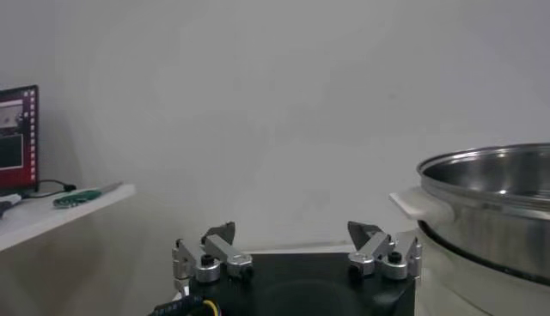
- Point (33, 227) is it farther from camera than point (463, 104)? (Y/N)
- N.
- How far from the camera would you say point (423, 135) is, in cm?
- 61.0 centimetres.
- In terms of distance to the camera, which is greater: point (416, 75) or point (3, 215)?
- Point (416, 75).
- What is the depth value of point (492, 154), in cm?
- 43.0 centimetres.
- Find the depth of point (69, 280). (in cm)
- 78.7 centimetres.
